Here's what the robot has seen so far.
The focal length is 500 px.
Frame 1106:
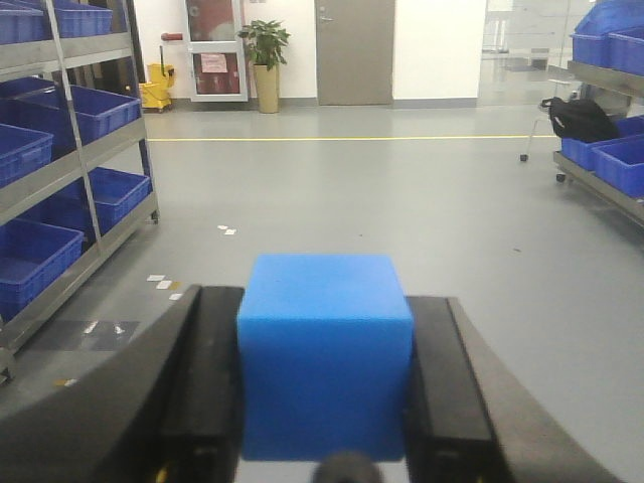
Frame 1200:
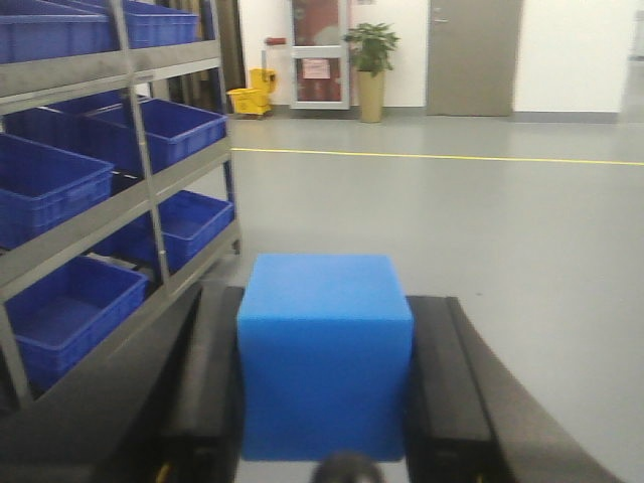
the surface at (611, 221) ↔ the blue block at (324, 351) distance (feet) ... 9.6
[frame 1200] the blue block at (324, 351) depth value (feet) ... 0.3
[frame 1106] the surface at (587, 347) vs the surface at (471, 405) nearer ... surface at (471, 405)
